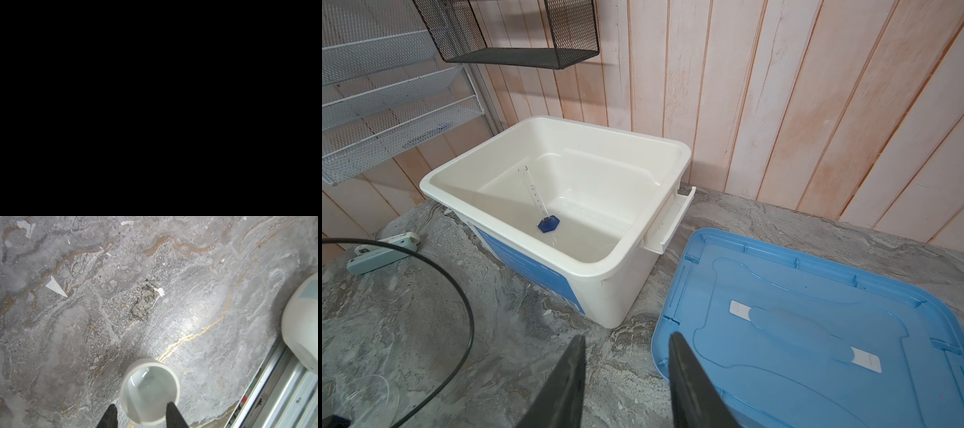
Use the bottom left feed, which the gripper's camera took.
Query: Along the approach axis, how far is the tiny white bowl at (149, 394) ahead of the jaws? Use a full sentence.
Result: The tiny white bowl at (149, 394) lies ahead of the gripper tips, along the gripper axis, by 1.4 in.
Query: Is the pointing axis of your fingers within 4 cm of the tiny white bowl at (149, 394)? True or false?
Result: true
